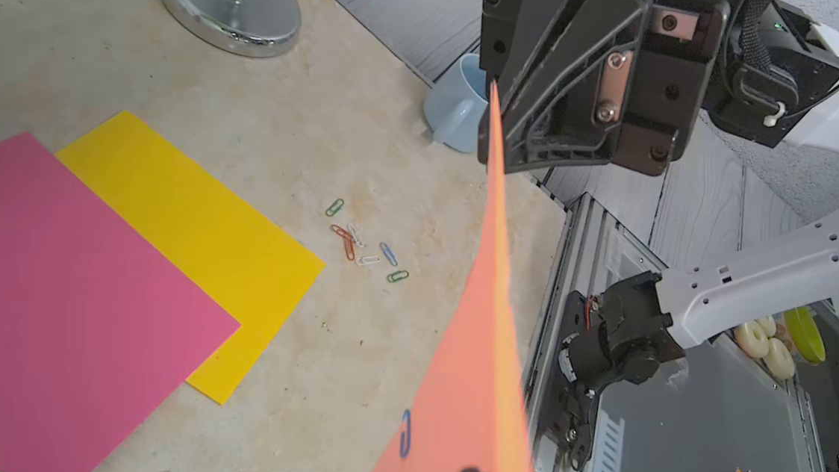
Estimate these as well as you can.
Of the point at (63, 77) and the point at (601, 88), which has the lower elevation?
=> the point at (63, 77)
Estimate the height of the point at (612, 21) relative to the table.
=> 35.4 cm
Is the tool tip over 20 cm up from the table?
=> yes
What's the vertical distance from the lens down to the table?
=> 40.2 cm
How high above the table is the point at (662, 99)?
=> 34.1 cm
